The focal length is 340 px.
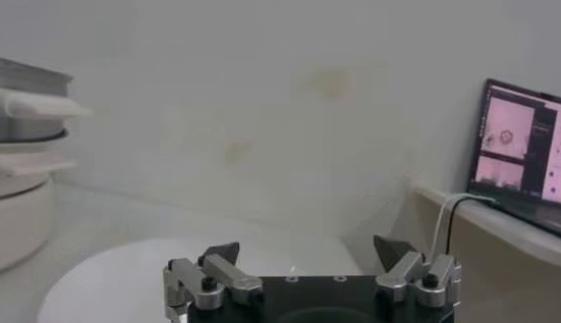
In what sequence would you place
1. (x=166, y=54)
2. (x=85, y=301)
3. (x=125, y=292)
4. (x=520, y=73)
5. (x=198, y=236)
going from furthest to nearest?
(x=520, y=73) → (x=166, y=54) → (x=198, y=236) → (x=125, y=292) → (x=85, y=301)

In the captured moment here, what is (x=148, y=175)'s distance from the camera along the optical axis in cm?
68.5

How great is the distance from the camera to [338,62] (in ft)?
2.250

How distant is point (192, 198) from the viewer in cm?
69.9

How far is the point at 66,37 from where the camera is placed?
65.5cm

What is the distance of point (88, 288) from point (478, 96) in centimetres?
78.6

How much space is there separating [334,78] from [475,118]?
0.334 m

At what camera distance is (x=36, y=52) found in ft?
2.151

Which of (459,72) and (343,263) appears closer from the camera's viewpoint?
(343,263)

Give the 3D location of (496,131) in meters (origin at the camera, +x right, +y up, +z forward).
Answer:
(0.473, 0.065, 0.713)

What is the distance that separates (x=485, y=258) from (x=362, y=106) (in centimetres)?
38.5

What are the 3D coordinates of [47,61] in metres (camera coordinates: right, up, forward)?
(-0.443, 0.190, 0.653)

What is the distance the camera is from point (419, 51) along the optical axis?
2.289 feet

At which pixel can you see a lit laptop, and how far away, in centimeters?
(544, 148), 72.4 centimeters

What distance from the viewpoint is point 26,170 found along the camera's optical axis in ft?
1.058

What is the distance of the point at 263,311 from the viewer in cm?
14.0

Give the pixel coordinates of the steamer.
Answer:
(10, 82)

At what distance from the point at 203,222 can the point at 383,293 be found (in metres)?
0.542

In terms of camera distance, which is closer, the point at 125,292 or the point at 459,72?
the point at 125,292
